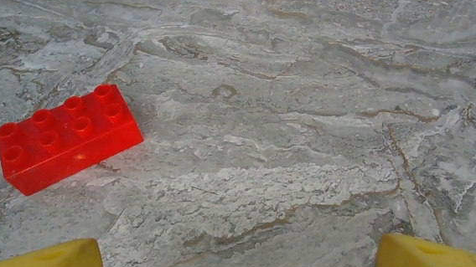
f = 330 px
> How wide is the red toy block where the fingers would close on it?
about 3.6 cm
